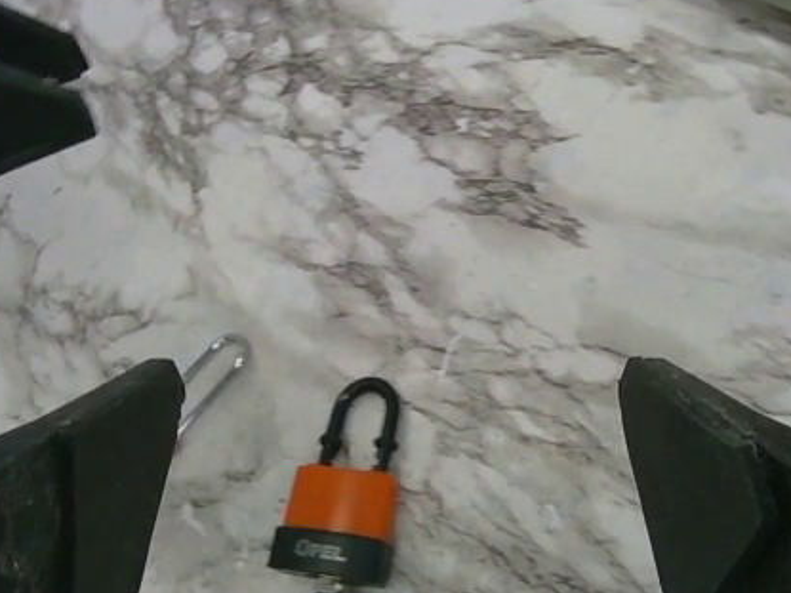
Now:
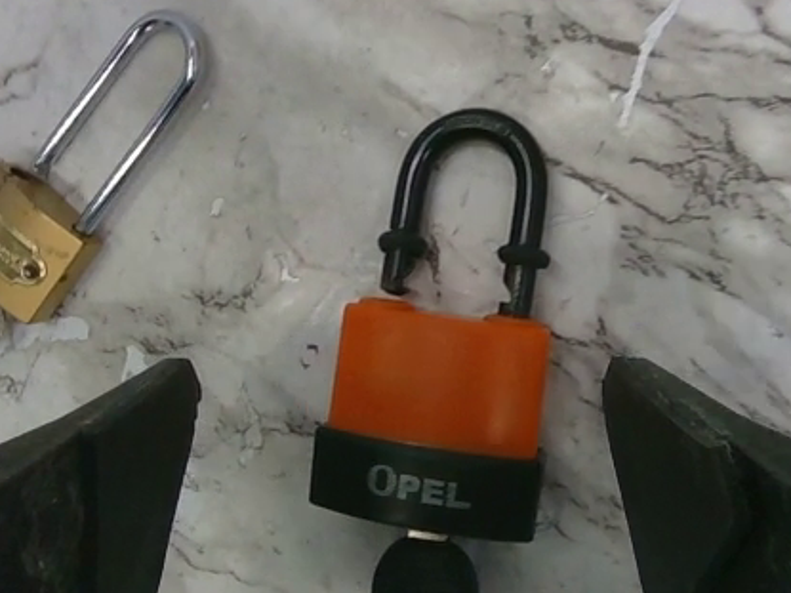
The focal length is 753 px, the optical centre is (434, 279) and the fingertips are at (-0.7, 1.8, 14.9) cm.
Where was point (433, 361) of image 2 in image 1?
[335, 488]
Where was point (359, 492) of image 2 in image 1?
[290, 554]
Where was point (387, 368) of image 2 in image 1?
[315, 493]
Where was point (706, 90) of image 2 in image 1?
[476, 368]
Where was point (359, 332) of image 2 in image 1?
[302, 477]
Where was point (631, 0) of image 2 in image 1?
[443, 329]
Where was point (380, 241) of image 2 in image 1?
[320, 439]
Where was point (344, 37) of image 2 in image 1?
[313, 346]
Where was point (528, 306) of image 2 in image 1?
[386, 466]
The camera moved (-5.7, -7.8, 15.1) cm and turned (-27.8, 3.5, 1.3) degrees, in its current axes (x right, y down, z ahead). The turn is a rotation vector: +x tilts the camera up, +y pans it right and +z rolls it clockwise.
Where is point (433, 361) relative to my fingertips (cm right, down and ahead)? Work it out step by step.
Same point in image 1: (335, 488)
Lens distortion: small
With the camera's turn undone = (335, 488) rotated by (27.8, -3.5, -1.3) degrees = (289, 118)
Parallax in y = 118 - 361 = -243 px
Pixels from centre = 118 - 279 = -161 px
Depth = (focal length * move down - pixels from centre * move ahead) / parallax = (753 * (-7.8) - (-161) * 15.1) / (-243) = (-5873.4 - (-2431.1)) / (-243) = -3442.3 / (-243) = 14.2 cm
Right of the camera = (x - centre x) * depth / focal length = (433 - 434) * 14.2 / 753 = 0.0 cm
Down from the camera = (y - centre y) * depth / focal length = (361 - 279) * 14.2 / 753 = 1.5 cm
From the fingertips = (right, down, depth) - fingertips = (0.0, 1.5, 14.2) - (-0.7, 1.8, 14.9) = (0.7, -0.3, -0.7) cm
If I closed now, would that point be between the fingertips? yes
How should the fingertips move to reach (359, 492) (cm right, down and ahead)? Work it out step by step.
Same point in image 1: (290, 554)
Lens distortion: small
With the camera's turn undone = (290, 554) rotated by (27.8, -3.5, -1.3) degrees = (252, 181)
Parallax in y = 181 - 492 = -311 px
Pixels from centre = 181 - 279 = -98 px
Depth = (focal length * move down - pixels from centre * move ahead) / parallax = (753 * (-7.8) - (-98) * 15.1) / (-311) = (-5873.4 - (-1479.8)) / (-311) = -4393.6 / (-311) = 14.1 cm
Right of the camera = (x - centre x) * depth / focal length = (359 - 434) * 14.1 / 753 = -1.4 cm
Down from the camera = (y - centre y) * depth / focal length = (492 - 279) * 14.1 / 753 = 4.0 cm
From the fingertips = (right, down, depth) - fingertips = (-1.4, 4.0, 14.1) - (-0.7, 1.8, 14.9) = (-0.7, 2.2, -0.8) cm
If I closed now, would that point be between the fingertips? yes
